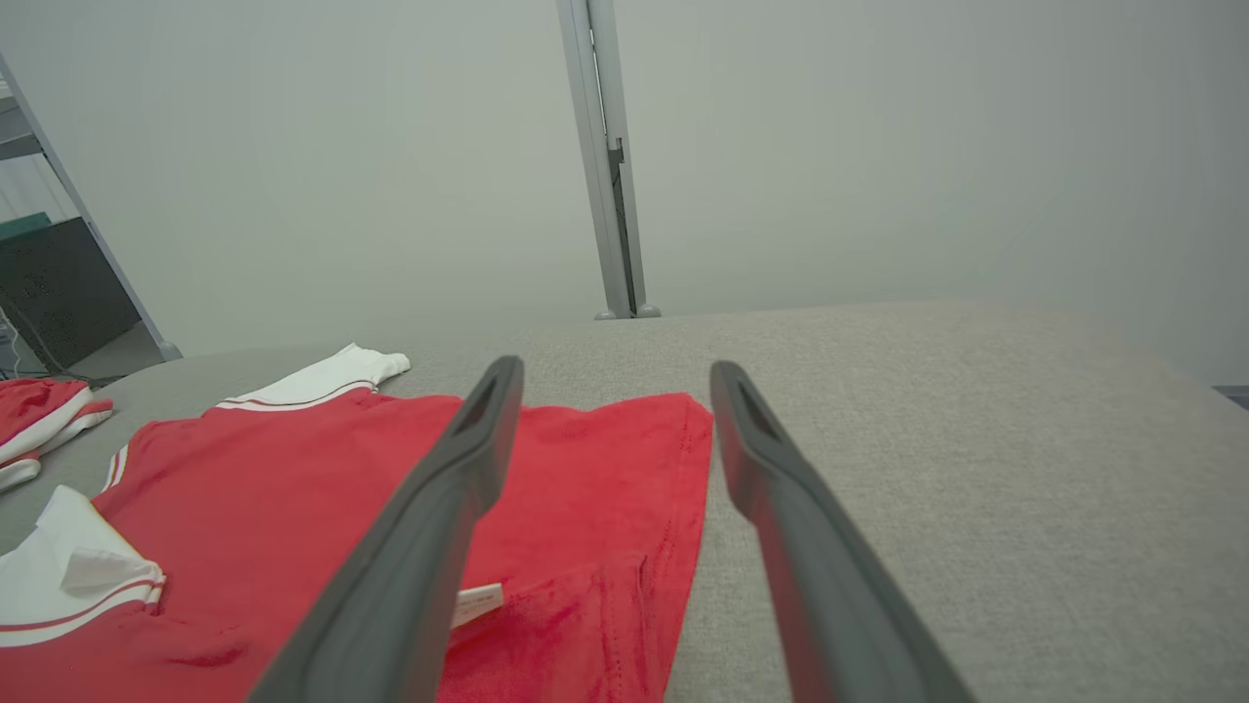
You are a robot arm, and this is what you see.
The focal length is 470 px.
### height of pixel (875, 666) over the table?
0.135 metres

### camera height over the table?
0.195 metres

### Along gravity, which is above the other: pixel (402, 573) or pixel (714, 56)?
pixel (714, 56)

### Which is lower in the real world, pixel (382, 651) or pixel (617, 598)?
pixel (617, 598)

